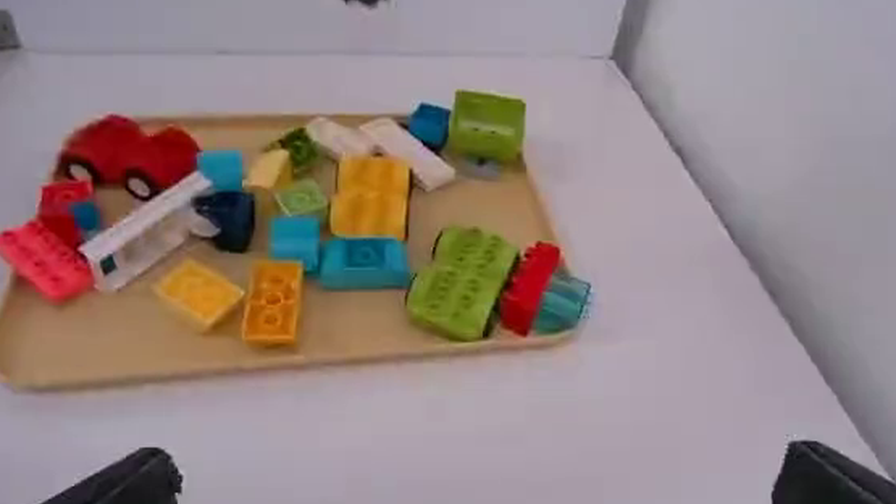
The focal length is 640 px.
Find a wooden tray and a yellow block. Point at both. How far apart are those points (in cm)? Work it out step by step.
Wooden tray: pixel (99, 338), depth ≈ 39.7 cm
Yellow block: pixel (192, 289), depth ≈ 40.6 cm
Gap across the image ≈ 6.3 cm
Depth gap = 40.6 − 39.7 = 0.9 cm
Straight-line distance = √(gap across the image² + depth gap²) = √(6.3² + 0.9²) = 6.4 cm
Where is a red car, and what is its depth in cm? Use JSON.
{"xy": [110, 151], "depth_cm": 48.0}
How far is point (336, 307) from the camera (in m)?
0.44
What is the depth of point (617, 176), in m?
0.60
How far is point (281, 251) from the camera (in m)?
0.44
